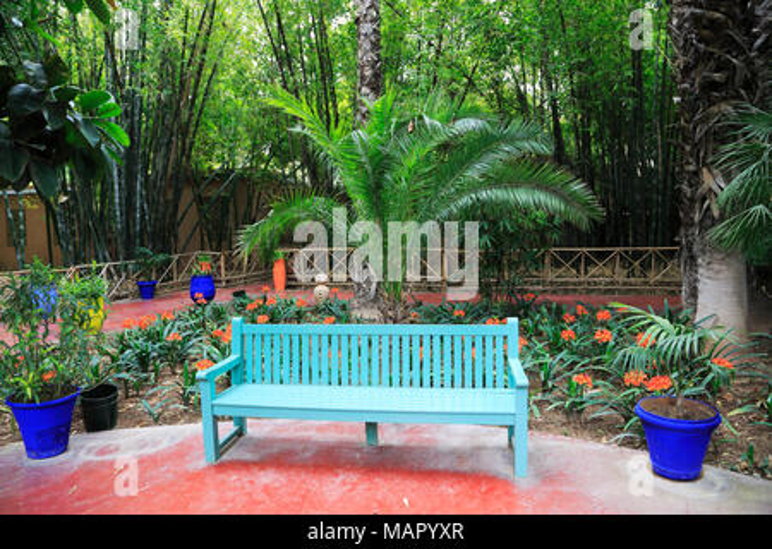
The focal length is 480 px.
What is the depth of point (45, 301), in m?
2.946
